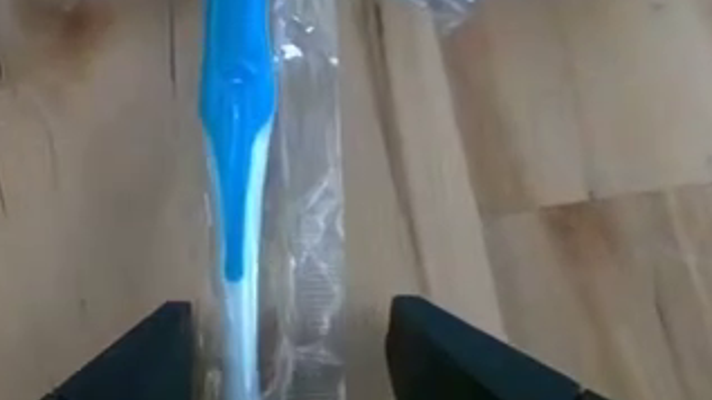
The point at x=185, y=50 is at a depth of 0.117 meters.
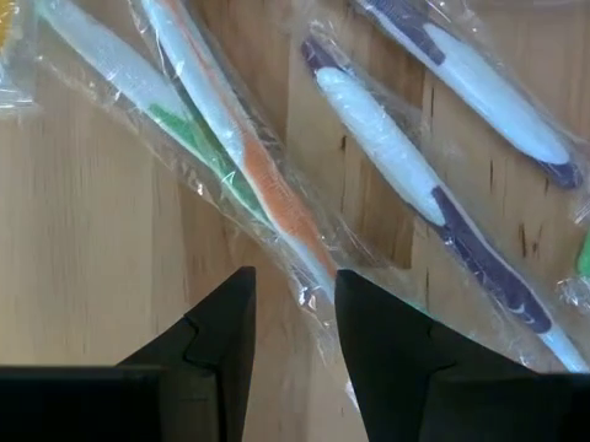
The point at x=44, y=129 is at a depth of 0.130 meters.
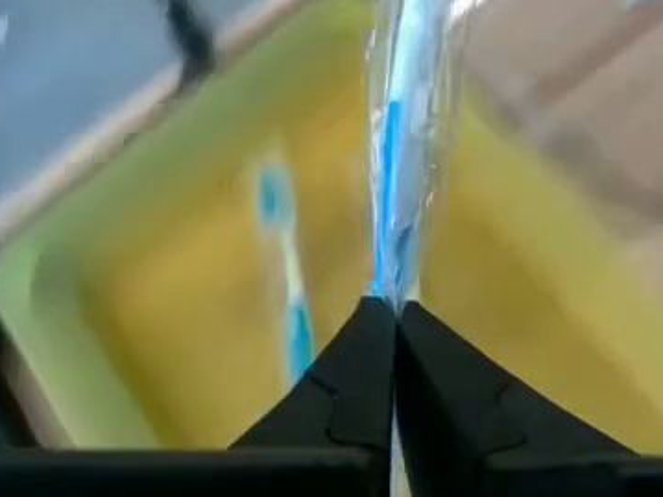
The point at x=98, y=401 is at a depth of 0.248 meters.
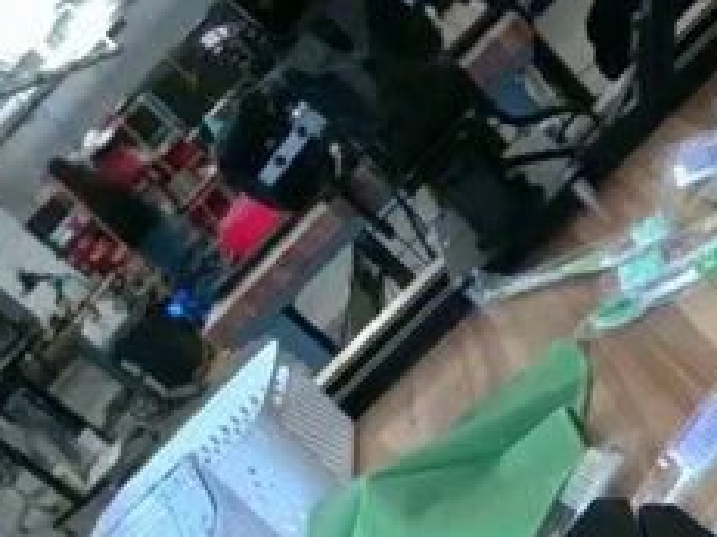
The point at x=82, y=88 is at a depth of 5.259 meters.
